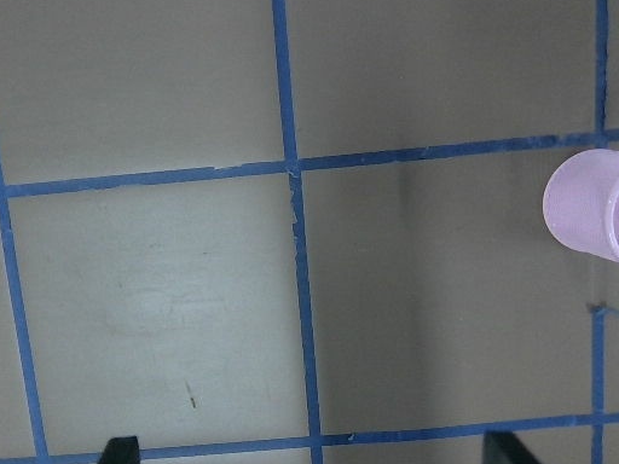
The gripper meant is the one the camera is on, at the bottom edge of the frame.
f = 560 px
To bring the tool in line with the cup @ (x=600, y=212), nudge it right.
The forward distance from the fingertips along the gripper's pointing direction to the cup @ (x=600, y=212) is 21 centimeters.
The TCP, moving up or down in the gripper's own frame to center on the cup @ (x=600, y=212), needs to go 6 centimeters up.
